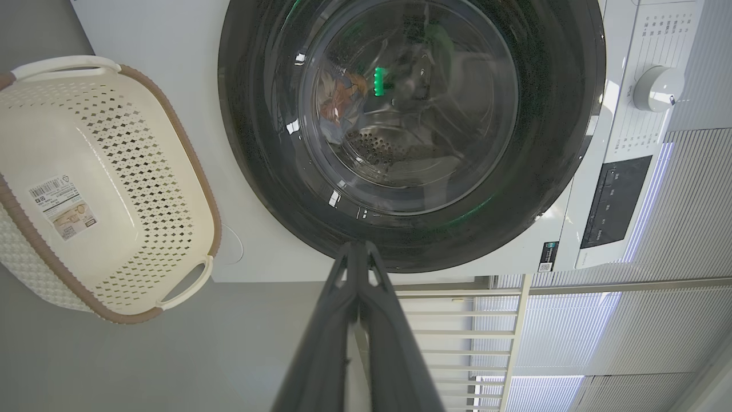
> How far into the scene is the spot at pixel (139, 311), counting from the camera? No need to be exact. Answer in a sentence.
I'd estimate 33 centimeters.
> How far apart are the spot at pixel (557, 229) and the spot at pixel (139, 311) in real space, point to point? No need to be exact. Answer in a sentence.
It's about 59 centimeters.
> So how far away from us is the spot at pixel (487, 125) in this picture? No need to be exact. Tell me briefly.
Maybe 38 centimeters.
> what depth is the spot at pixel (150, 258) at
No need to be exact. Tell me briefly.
Roughly 43 centimeters.
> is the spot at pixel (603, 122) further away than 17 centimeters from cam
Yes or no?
Yes
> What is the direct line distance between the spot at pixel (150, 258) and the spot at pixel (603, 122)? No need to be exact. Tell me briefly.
Approximately 68 centimeters.
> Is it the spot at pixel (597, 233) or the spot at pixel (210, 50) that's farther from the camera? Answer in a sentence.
The spot at pixel (597, 233), it's more distant.
